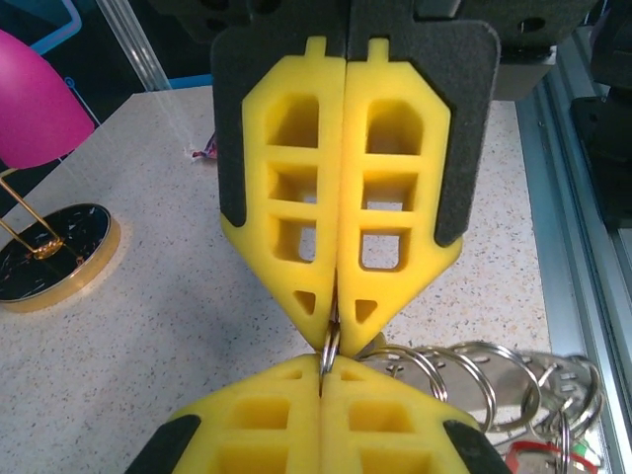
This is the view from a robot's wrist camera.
**Question:** Which lies at a shorter distance from the camera: the spot at (147,87) or the spot at (102,448)? Answer in a sentence.
**Answer:** The spot at (147,87) and the spot at (102,448) differ in depth, and the closer of them is the spot at (102,448).

**Question:** Which lies at a shorter distance from the camera: the spot at (518,222) or the spot at (343,240)? Answer in a sentence.
**Answer:** The spot at (518,222) and the spot at (343,240) differ in depth, and the closer of them is the spot at (343,240).

**Question:** Which lies at a shorter distance from the camera: the spot at (292,53) or the spot at (92,320)? Answer in a sentence.
**Answer:** The spot at (292,53) and the spot at (92,320) differ in depth, and the closer of them is the spot at (292,53).

**Question:** depth from camera for the spot at (79,167)
Answer in a sentence.
**Answer:** From the viewpoint of this photo, the spot at (79,167) is 24.5 inches away.

**Question:** What's the as-the-crow-flies distance from the spot at (79,167) to the spot at (102,448)? Answer in a sentence.
**Answer:** Measured in 3D, the distance from the spot at (79,167) to the spot at (102,448) is 19.0 inches.

**Question:** Judging from the image, how far is the spot at (343,240) from the spot at (147,87)? Answer in a sentence.
**Answer:** The distance separating the spot at (343,240) and the spot at (147,87) is roughly 34.6 inches.

